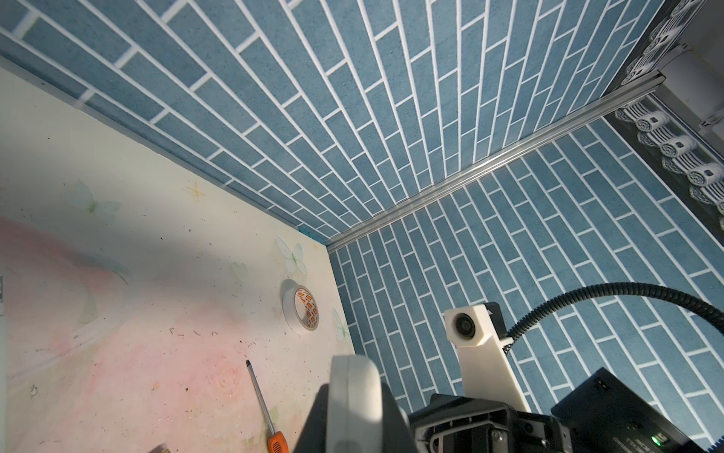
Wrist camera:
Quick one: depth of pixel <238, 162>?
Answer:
47.1 centimetres
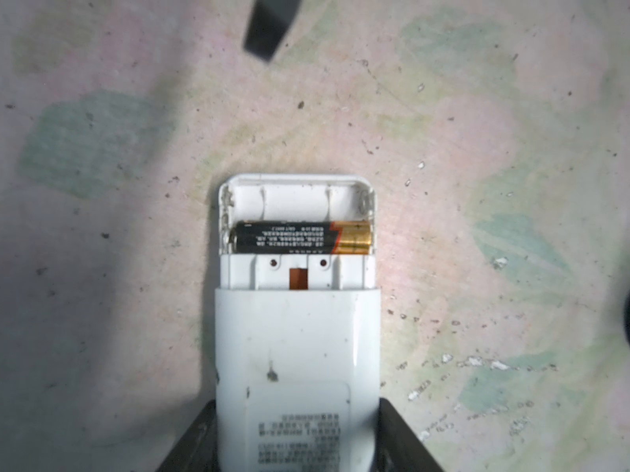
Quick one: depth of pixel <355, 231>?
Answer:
8.9 centimetres
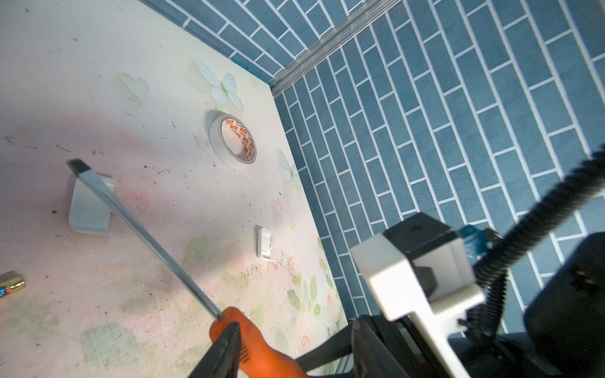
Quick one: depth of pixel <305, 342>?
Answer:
41.6 centimetres
